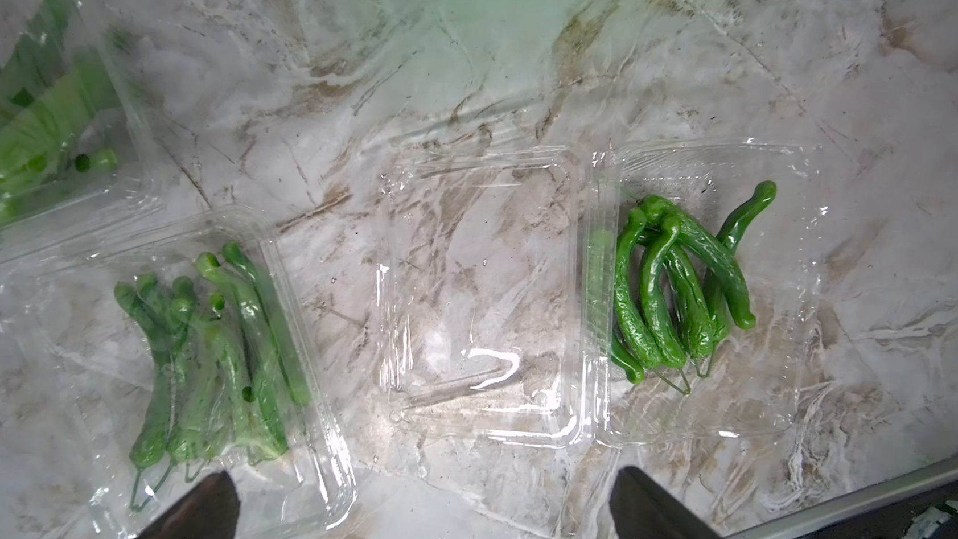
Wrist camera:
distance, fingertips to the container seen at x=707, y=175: 28.7 cm.
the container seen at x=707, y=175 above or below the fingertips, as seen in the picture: Above.
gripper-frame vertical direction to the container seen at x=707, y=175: Up.
